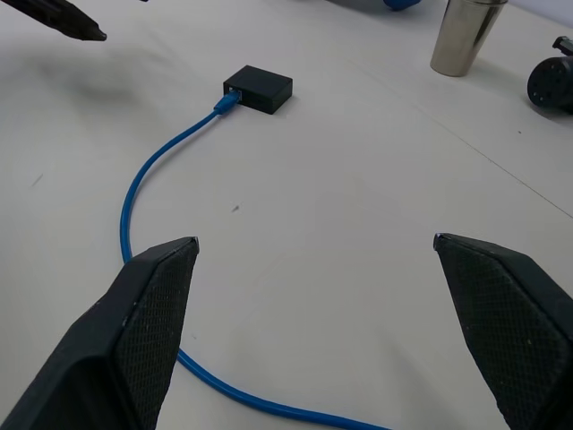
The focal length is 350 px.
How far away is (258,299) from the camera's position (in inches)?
7.72

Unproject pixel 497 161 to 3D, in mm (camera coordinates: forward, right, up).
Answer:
(304, 184, 45)

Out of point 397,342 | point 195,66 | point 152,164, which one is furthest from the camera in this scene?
point 195,66

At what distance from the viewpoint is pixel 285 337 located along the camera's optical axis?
0.180 meters

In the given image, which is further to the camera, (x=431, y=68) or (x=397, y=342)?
(x=431, y=68)

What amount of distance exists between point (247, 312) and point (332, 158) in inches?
6.06

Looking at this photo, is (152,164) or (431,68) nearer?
(152,164)

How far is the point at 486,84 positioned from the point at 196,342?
41.2 cm

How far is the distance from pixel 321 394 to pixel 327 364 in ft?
0.048

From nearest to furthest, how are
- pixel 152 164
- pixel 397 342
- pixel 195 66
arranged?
1. pixel 397 342
2. pixel 152 164
3. pixel 195 66

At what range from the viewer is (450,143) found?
318 millimetres

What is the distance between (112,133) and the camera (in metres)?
0.290

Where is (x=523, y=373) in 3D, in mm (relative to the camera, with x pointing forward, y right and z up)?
(66, 45, -30)

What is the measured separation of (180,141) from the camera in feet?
0.946

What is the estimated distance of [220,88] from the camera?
0.349 m

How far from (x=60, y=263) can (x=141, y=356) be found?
6.98 inches

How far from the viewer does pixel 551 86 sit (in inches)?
13.75

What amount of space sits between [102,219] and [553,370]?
239 mm

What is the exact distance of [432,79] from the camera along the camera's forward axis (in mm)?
400

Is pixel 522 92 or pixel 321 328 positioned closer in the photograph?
pixel 321 328

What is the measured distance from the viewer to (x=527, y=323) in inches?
2.56

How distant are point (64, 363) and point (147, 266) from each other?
24mm

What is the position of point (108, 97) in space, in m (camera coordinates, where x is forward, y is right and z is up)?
(0.325, -0.162, 0.108)
